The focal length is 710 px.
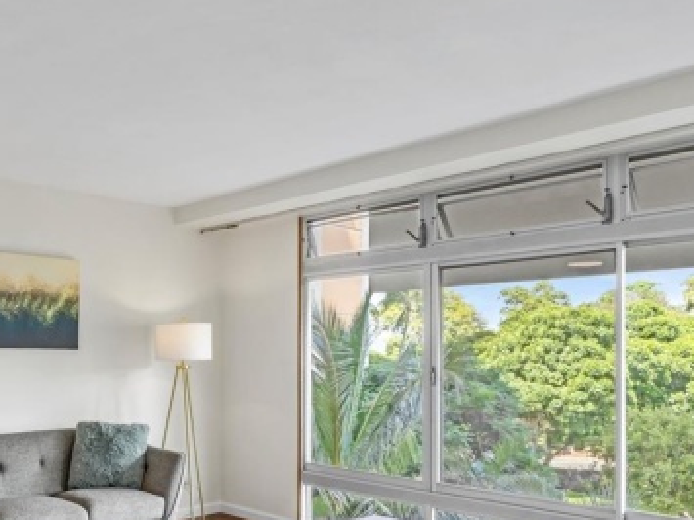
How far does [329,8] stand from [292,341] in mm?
3404

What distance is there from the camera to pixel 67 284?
5.16 m

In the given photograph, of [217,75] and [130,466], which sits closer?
[217,75]

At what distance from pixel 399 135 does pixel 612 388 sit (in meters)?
1.86

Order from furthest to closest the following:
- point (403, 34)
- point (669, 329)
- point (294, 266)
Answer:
point (294, 266) > point (669, 329) > point (403, 34)

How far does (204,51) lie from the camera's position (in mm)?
3033

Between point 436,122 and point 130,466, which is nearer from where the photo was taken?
point 436,122

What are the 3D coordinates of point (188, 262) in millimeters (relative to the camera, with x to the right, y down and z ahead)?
(-1394, 46, 6144)

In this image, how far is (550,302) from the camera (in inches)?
175

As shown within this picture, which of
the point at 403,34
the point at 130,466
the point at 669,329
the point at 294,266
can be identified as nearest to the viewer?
the point at 403,34

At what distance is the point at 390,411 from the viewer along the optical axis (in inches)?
203

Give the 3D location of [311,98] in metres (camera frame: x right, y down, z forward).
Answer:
(-0.19, -0.75, 3.60)

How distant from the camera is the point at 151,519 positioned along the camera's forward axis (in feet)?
14.6

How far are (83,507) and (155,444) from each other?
1479 millimetres

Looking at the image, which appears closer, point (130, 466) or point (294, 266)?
point (130, 466)

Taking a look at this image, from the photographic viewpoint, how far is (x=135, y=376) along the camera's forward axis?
5.58 m

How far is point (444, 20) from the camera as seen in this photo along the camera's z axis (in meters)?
2.84

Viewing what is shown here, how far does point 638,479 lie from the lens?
3.95 m

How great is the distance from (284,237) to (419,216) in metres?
1.27

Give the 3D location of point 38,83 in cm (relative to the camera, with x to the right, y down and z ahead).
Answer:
(-142, -79, 328)

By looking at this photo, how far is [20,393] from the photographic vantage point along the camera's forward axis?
484 cm

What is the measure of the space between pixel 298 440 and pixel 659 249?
2938 mm

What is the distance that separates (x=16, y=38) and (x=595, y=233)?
3.10 meters
